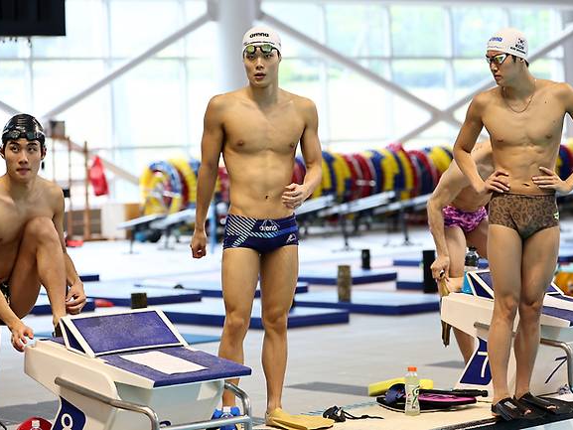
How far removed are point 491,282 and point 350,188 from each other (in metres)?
35.7

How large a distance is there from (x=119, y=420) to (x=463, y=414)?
3.22m

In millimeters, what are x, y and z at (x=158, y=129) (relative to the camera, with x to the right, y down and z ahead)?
(-2977, -1985, 57590)

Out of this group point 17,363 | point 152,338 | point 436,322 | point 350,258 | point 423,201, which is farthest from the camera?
point 423,201

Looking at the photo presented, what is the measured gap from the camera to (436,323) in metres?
23.7

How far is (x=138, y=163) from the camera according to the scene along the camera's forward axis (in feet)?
187

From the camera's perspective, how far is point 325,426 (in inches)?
470

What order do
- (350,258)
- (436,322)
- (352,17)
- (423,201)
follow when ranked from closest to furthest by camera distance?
(436,322), (350,258), (423,201), (352,17)

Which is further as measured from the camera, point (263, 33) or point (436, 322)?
point (436, 322)

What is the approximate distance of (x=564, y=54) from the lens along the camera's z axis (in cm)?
6739

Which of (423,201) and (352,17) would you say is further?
(352,17)

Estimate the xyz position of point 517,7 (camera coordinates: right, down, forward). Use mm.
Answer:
(5164, -4632, 55320)

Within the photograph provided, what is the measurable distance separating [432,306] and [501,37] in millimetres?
13671

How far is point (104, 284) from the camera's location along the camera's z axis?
30.8 meters

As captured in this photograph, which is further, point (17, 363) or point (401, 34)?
point (401, 34)

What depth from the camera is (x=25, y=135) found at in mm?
11256

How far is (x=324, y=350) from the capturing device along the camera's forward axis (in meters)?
20.6

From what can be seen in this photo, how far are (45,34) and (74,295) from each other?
14.0 meters

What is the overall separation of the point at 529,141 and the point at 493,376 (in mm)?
1212

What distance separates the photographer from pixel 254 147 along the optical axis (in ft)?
39.7

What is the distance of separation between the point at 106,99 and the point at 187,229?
7.07m

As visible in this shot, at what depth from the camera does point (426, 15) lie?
65068mm

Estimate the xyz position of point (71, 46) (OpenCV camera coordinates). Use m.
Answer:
(-4.78, -3.75, 55.02)
